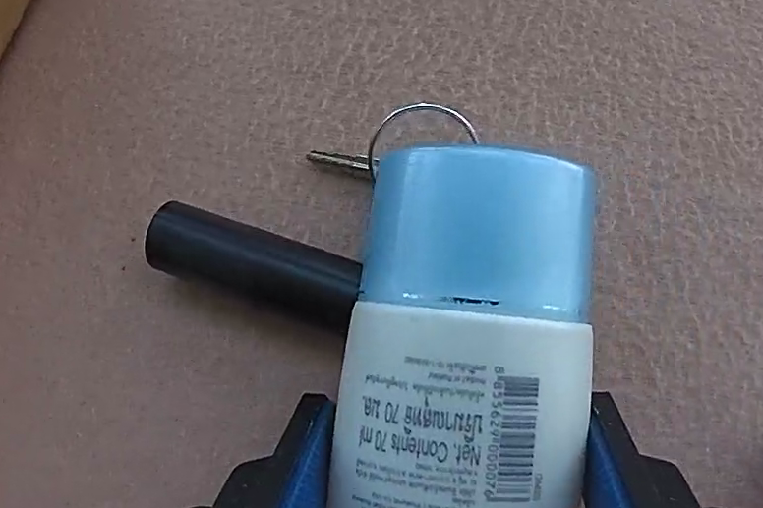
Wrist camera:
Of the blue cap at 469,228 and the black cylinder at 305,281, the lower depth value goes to the blue cap.
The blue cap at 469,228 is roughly 2.7 centimeters across.
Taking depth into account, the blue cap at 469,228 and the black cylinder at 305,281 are 4.2 centimeters apart.
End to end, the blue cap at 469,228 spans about 3.9 centimeters.
